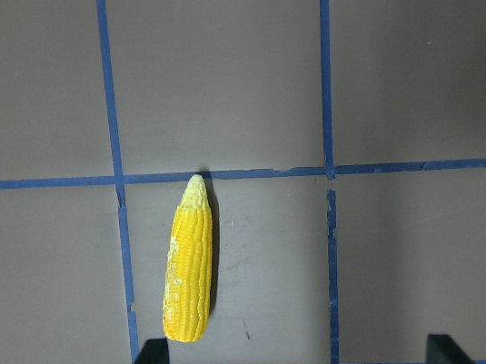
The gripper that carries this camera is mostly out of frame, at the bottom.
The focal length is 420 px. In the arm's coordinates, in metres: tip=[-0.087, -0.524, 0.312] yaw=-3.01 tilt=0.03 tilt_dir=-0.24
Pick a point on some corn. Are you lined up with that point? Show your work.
Corn: at (187, 289)
Going straight down, the gripper lands at: (283, 217)
Gap right in the picture ≈ -0.104 m
Gap up in the picture ≈ -0.067 m
Picture right, in the arm's axes = (cos(yaw), sin(yaw)) = (cos(-3.01), sin(-3.01)) = (-0.991, -0.131)
Picture up, in the arm's axes = (-sin(yaw), cos(yaw)) = (0.131, -0.991)
Move = gap right × picture right + gap up × picture up = -0.104 × (-0.991, -0.131) + (-0.067) × (0.131, -0.991) = (0.094, 0.080) m
Goal = tip + move = (-0.087, -0.524) + (0.094, 0.080) = (0.007, -0.444) m
Length of the move = √(0.094² + 0.080²) = 0.123 m
Lined up (within 0.02 m)? 0.123 ≥ 0.02, so no
